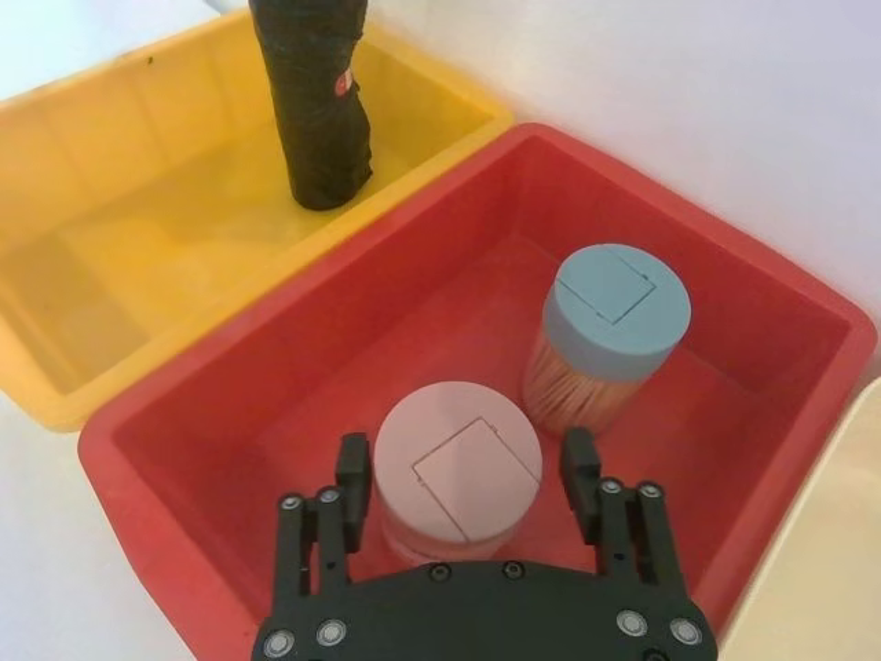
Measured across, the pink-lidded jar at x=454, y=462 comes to 49 millimeters.
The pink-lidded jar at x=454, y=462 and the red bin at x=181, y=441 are 108 millimeters apart.
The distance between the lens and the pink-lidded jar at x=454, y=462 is 156 millimeters.
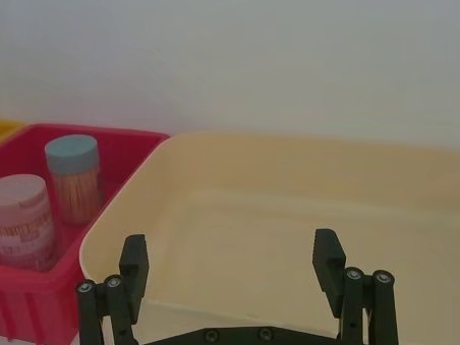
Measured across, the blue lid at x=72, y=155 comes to 48 millimeters.
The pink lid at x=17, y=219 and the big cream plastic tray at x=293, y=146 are 269 millimeters apart.
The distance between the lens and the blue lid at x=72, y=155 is 375 millimeters.
